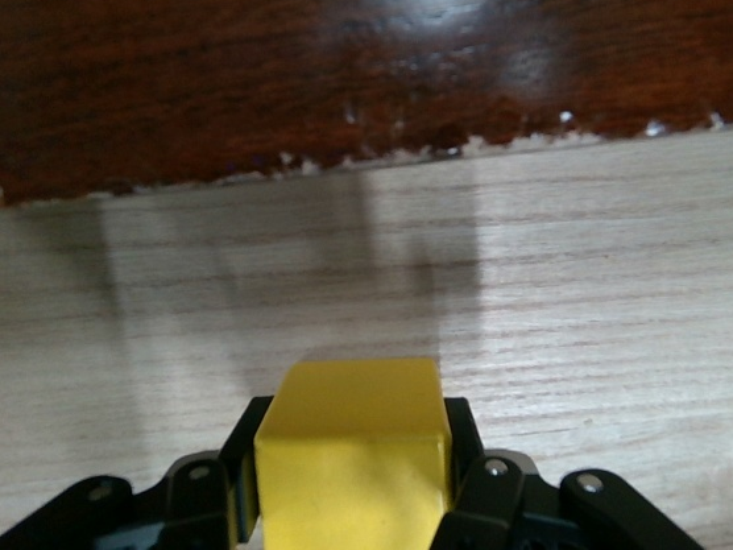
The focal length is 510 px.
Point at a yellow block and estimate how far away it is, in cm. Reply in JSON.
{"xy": [351, 451], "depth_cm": 12.4}
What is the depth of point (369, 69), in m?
0.074
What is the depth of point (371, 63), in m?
0.074
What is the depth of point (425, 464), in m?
0.125
